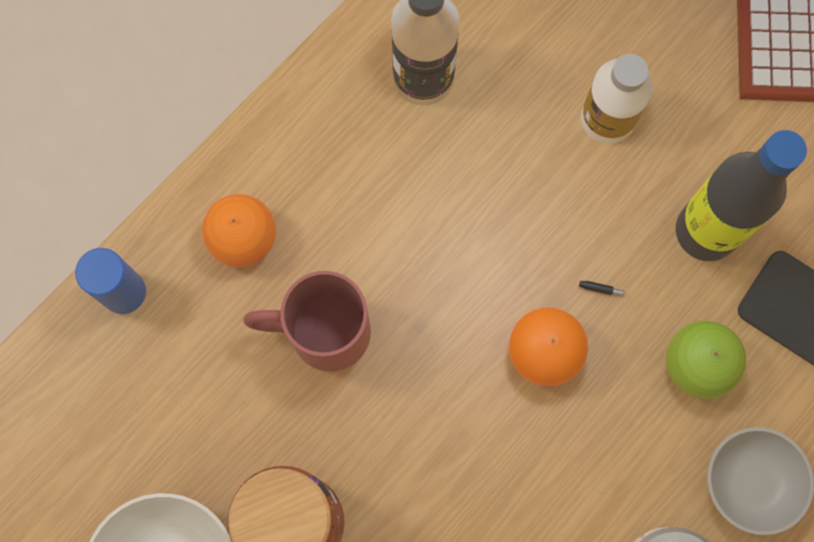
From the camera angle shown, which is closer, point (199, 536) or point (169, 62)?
point (199, 536)

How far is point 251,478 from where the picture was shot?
876 millimetres

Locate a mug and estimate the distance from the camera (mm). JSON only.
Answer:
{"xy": [320, 320], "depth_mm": 1052}

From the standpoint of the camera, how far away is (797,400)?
3.410 feet

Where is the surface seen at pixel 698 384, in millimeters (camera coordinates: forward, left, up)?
(991, -251, -98)

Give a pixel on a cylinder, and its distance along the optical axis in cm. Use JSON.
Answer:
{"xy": [110, 280], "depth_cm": 97.6}

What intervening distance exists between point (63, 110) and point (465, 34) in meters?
0.957

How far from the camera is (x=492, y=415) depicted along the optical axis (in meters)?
1.037

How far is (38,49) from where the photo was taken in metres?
1.880

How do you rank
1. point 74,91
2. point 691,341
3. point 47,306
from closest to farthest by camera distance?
point 691,341, point 47,306, point 74,91

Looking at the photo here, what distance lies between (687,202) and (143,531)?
0.577m

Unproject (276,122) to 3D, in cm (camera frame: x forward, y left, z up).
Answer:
(110.0, 12.4, 14.2)

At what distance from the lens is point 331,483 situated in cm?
102.3

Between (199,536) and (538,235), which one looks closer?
(199,536)

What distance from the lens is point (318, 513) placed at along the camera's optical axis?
0.869m

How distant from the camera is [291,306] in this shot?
1.001 metres

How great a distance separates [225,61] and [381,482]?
1039 mm

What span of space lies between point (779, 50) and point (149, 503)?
717 millimetres

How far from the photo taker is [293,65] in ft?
3.651
